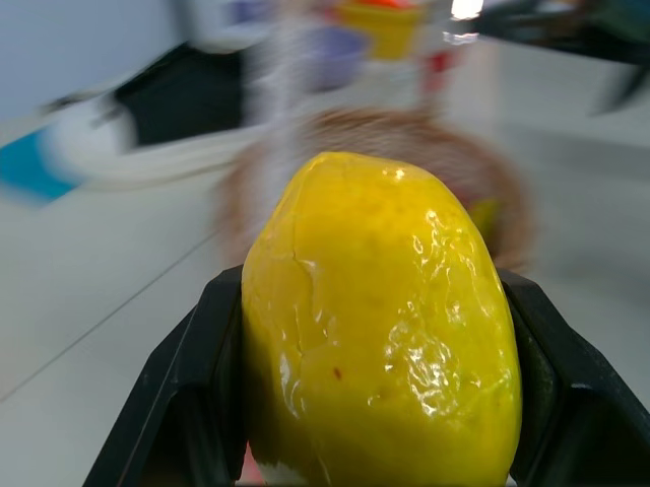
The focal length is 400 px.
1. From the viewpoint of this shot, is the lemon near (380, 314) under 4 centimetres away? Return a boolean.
false
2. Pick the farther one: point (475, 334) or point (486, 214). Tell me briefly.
Point (486, 214) is deeper.
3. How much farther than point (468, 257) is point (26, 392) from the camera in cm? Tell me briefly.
19.4 centimetres behind.
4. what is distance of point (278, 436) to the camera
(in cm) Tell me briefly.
Roughly 6.3 centimetres from the viewpoint.
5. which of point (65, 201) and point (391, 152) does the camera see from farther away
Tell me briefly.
Point (65, 201), it's more distant.
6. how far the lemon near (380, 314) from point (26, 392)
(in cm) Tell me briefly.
I'd say 30.2 centimetres.
